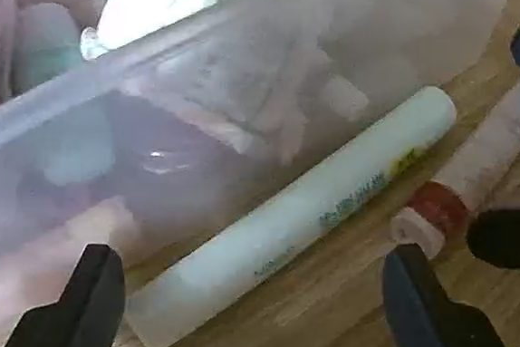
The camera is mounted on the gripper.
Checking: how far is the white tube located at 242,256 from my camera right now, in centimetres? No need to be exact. 13
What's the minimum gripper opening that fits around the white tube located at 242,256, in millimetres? 15
